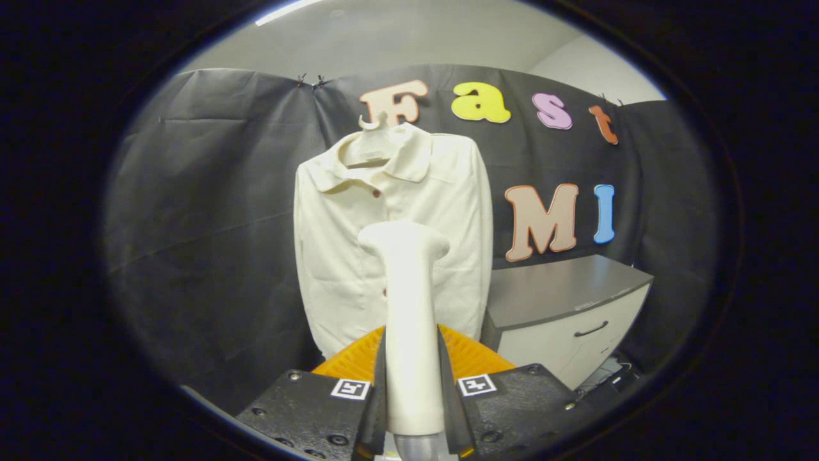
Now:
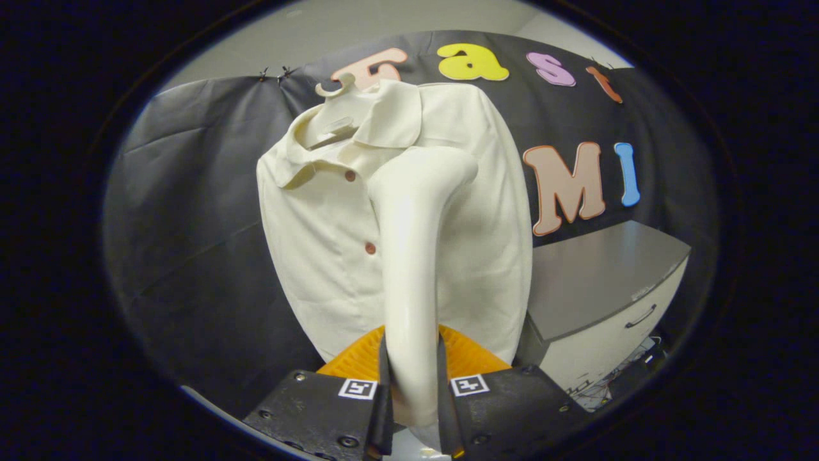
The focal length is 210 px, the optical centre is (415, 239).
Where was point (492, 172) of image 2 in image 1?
[466, 207]
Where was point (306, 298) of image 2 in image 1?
[321, 277]
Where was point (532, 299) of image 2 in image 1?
[491, 300]
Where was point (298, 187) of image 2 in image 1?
[335, 194]
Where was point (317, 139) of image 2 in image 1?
[354, 161]
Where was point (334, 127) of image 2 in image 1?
[369, 156]
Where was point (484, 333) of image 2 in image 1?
[452, 317]
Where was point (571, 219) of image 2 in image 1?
[541, 250]
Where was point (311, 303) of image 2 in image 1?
[324, 282]
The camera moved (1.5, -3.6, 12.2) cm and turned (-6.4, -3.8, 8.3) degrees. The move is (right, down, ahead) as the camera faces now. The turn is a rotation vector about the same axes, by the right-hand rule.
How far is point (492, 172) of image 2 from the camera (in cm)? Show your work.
Match in image 1: (466, 207)
Lens distortion: too large to triangulate
Estimated depth ≈ 20.7 cm
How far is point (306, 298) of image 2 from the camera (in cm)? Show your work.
Match in image 1: (321, 277)
Lens distortion: too large to triangulate
Estimated depth ≈ 28.4 cm
